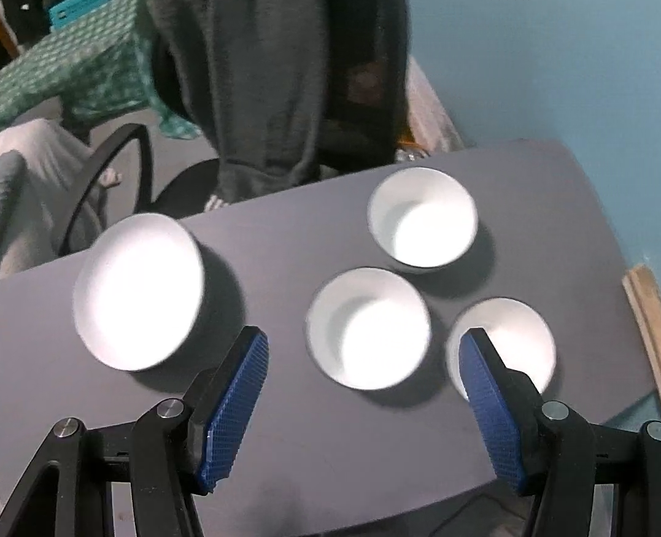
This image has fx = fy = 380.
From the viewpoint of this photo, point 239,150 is 623 millimetres away.
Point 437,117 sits 831 millimetres from the camera.
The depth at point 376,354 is 361 millimetres.
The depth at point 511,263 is 386 millimetres.
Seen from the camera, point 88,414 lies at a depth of 358 millimetres.
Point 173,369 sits 373 millimetres from the camera.
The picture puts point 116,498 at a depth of 325 millimetres.
